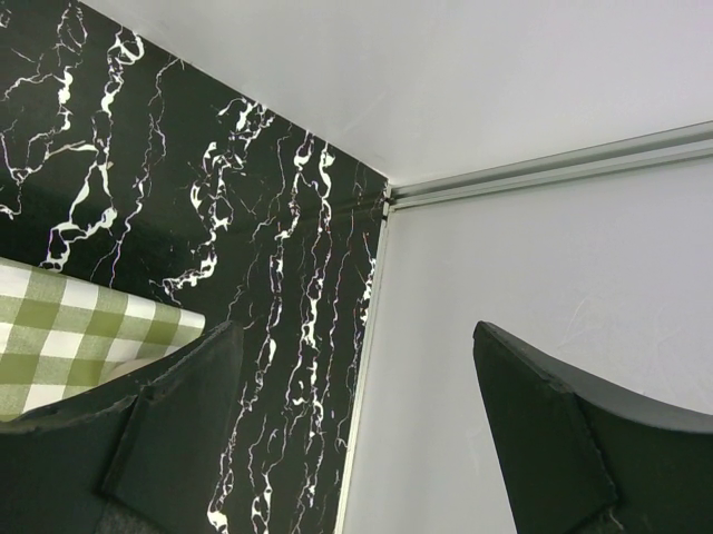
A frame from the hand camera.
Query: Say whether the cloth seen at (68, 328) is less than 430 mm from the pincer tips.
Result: yes
